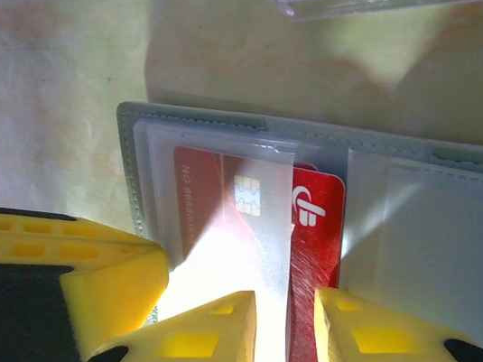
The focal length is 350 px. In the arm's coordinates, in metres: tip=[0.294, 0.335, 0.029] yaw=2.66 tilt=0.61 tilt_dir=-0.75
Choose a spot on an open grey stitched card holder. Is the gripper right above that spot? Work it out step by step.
Open grey stitched card holder: pixel (132, 159)
Going straight down, the gripper lands at: (299, 292)
Error right in the picture: about -0.068 m
Error up in the picture: about 0.031 m
Picture right, in the arm's axes = (cos(yaw), sin(yaw)) = (cos(2.66), sin(2.66)) = (-0.886, 0.463)
Picture up, in the arm's axes = (-sin(yaw), cos(yaw)) = (-0.463, -0.886)
Move = error right * picture right + error up * picture up = -0.068 * (-0.886, 0.463) + 0.031 * (-0.463, -0.886) = (0.046, -0.059) m
New position = tip + move = (0.294, 0.335) + (0.046, -0.059) = (0.340, 0.276) m
Length of the move = sqrt(0.046^2 + (-0.059)^2) = 0.075 m
Lined up (within 0.02 m)? 0.075 >= 0.02, so no
